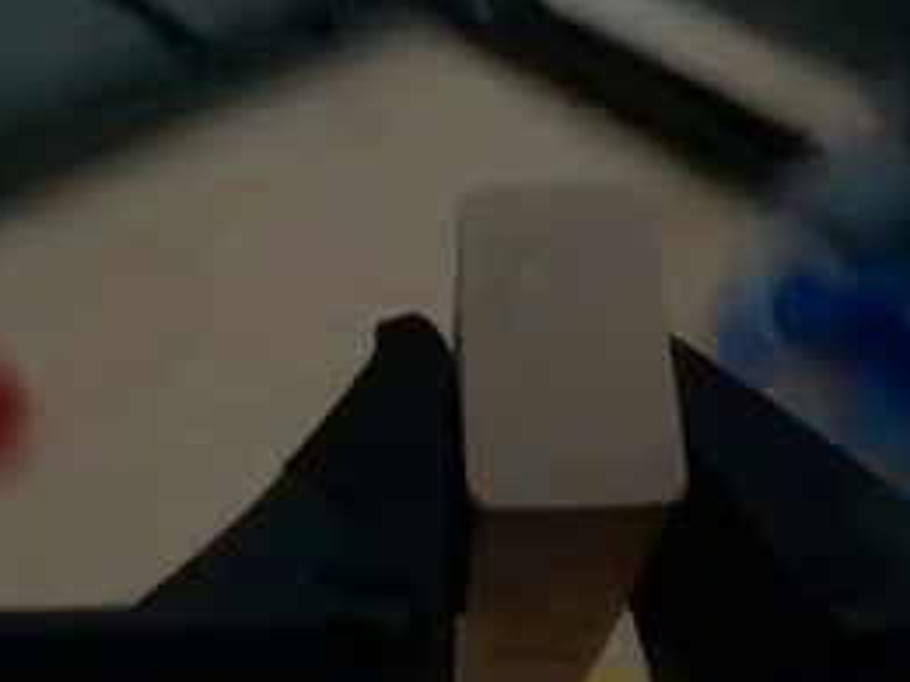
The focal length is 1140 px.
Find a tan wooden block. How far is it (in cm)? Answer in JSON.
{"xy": [568, 361], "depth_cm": 8.2}
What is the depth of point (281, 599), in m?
0.058
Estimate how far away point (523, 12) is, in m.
0.800
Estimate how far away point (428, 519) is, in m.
0.067
